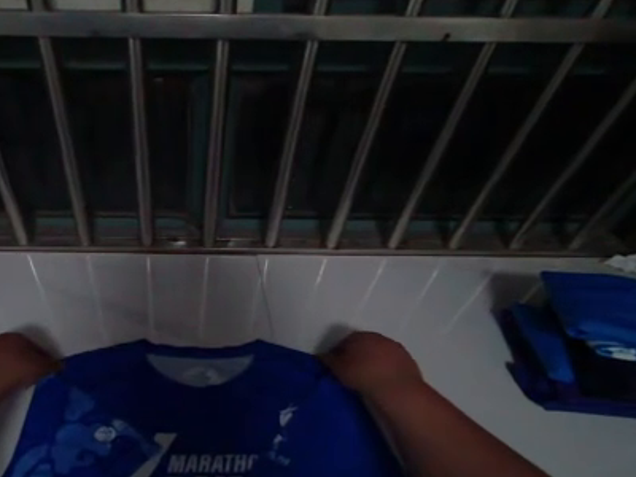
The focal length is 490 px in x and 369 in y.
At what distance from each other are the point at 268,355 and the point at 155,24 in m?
0.525

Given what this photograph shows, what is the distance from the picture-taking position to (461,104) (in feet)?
2.277

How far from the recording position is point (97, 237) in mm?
774

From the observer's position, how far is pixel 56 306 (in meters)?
0.855

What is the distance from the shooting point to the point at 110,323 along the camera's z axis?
3.011 feet

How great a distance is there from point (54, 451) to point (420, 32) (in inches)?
27.63

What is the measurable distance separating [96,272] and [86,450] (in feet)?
1.439

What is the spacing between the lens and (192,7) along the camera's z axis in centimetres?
55.3

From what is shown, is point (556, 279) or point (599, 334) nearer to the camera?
point (599, 334)

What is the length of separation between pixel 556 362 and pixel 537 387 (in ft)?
0.149

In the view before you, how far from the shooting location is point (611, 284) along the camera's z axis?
708 mm

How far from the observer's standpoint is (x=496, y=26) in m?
0.610

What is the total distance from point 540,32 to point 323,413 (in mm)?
602

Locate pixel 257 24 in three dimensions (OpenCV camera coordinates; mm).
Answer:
(-70, -302, 542)

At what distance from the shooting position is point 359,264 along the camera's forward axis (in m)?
0.914

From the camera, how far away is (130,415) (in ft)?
1.634

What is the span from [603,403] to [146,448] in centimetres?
51.8

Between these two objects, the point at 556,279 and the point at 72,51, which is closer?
the point at 72,51

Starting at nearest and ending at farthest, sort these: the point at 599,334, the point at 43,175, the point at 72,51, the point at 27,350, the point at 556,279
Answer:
the point at 27,350 < the point at 72,51 < the point at 599,334 < the point at 556,279 < the point at 43,175

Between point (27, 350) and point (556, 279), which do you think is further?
point (556, 279)

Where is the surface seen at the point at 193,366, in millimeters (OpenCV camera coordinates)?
(-155, 209, 579)

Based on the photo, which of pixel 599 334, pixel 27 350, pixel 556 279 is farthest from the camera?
pixel 556 279

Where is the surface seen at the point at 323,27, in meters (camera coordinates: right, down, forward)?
(-0.002, -0.298, 0.564)
